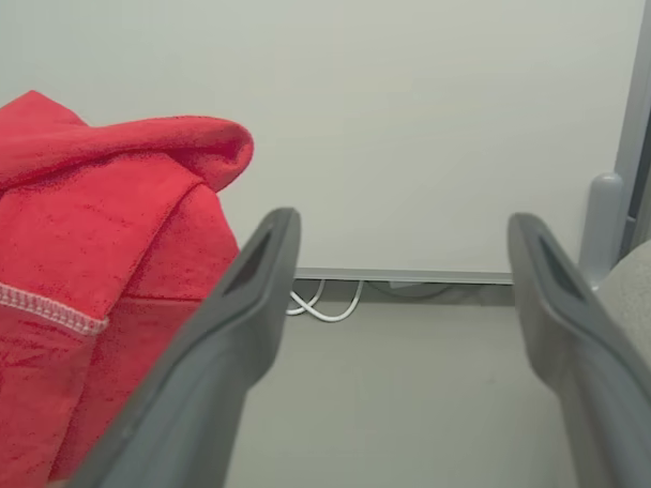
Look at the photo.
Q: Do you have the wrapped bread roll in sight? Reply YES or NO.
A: NO
